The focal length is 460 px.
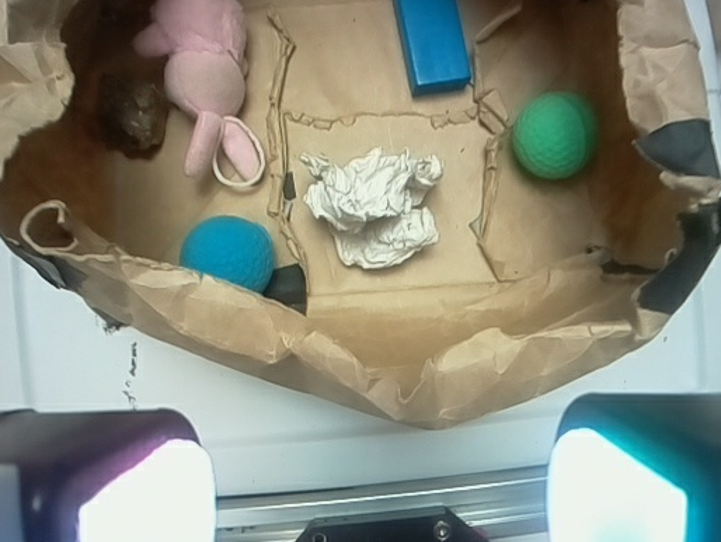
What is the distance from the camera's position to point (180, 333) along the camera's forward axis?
12.3 cm

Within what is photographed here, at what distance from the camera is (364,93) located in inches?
9.47

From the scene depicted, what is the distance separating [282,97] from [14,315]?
0.587ft

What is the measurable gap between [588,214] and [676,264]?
0.380ft

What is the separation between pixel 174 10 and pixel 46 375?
191 mm

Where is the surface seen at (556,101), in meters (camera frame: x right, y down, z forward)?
(0.091, -0.079, 0.211)

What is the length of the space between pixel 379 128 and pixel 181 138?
0.101 m

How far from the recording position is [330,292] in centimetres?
23.1

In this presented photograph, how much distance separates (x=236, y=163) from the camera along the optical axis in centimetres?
22.7

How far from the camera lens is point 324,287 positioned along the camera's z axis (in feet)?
0.759

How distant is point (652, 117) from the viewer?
140 mm

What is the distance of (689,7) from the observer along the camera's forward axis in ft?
0.790

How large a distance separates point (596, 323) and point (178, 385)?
195 millimetres

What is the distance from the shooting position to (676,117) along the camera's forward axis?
0.136 meters

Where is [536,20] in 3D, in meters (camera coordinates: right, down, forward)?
(0.092, -0.131, 0.235)

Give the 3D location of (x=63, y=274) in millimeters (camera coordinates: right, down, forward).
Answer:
(-77, 1, 118)

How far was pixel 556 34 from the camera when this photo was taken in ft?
0.770

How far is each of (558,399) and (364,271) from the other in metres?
0.121
